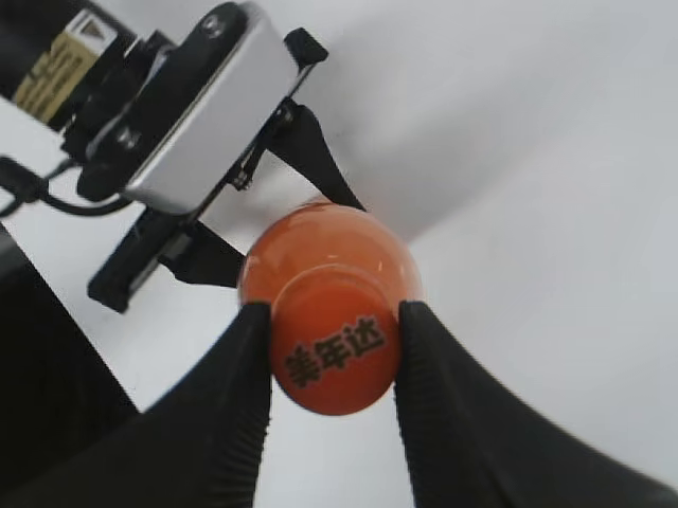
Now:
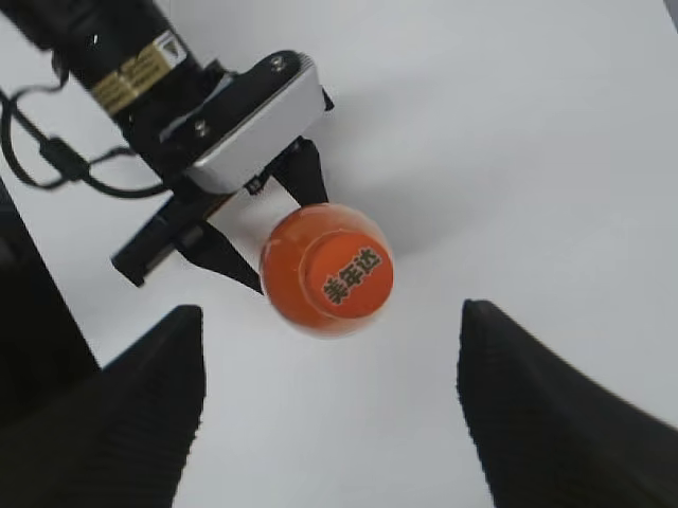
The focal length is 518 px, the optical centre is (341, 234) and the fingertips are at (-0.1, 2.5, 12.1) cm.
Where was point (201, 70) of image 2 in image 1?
[143, 46]
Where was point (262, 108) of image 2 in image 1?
[203, 95]
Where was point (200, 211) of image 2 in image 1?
[174, 222]
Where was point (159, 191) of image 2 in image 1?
[123, 205]
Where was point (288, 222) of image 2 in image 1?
[272, 235]
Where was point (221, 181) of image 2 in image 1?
[173, 201]
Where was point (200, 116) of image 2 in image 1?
[125, 121]
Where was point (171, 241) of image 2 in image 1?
[154, 256]
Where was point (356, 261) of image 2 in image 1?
[347, 334]
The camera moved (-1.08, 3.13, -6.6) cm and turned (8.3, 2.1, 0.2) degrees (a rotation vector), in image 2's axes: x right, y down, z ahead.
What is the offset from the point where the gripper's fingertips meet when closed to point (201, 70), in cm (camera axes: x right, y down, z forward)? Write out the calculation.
Match in image 1: (143, 46)
Lens distortion: small
With the camera's turn undone = (143, 46) rotated by (-8.3, -2.1, -0.2) degrees = (129, 126)
Disparity in x = 129 - 201 = -72 px
Pixels from centre = 129 - 341 = -212 px
Depth = (focal length * move right - pixels from centre * move ahead) / disparity = (518 * (-1.08) - (-212) * (-6.6)) / (-72) = (-559.44 - 1399.2) / (-72) = -1958.64 / (-72) = 27.2 cm
Right of the camera = (x - centre x) * depth / focal length = (201 - 341) * 27.2 / 518 = -7.4 cm
Down from the camera = (y - centre y) * depth / focal length = (70 - 234) * 27.2 / 518 = -8.6 cm
From the fingertips = (right, down, depth) - fingertips = (-7.4, -8.6, 27.2) - (-0.1, 2.5, 12.1) = (-7.3, -11.1, 15.1) cm
Would the fingertips close on that exact spot? no
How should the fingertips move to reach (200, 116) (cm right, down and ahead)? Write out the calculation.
Match in image 1: (125, 121)
Lens distortion: small
With the camera's turn undone = (125, 121) rotated by (-8.3, -2.1, -0.2) degrees = (107, 197)
Disparity in x = 107 - 200 = -93 px
Pixels from centre = 107 - 341 = -234 px
Depth = (focal length * move right - pixels from centre * move ahead) / disparity = (518 * (-1.08) - (-234) * (-6.6)) / (-93) = (-559.44 - 1544.4) / (-93) = -2103.84 / (-93) = 22.6 cm
Right of the camera = (x - centre x) * depth / focal length = (200 - 341) * 22.6 / 518 = -6.2 cm
Down from the camera = (y - centre y) * depth / focal length = (116 - 234) * 22.6 / 518 = -5.1 cm
From the fingertips = (right, down, depth) - fingertips = (-6.2, -5.1, 22.6) - (-0.1, 2.5, 12.1) = (-6.1, -7.6, 10.5) cm
Would the fingertips close on that exact spot? no
